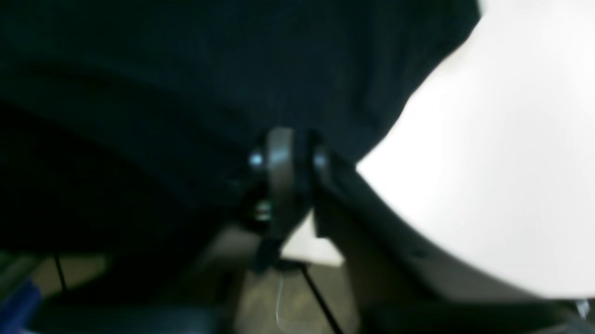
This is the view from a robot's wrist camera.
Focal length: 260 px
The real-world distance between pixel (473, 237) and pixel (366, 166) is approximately 12.7 cm.
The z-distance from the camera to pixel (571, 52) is 20.8 cm.
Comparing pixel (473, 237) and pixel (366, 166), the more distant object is pixel (473, 237).
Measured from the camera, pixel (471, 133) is 19.0 cm away.
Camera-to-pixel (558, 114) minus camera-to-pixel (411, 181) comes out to 3.5 cm.
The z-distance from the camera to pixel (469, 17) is 16.3 cm.
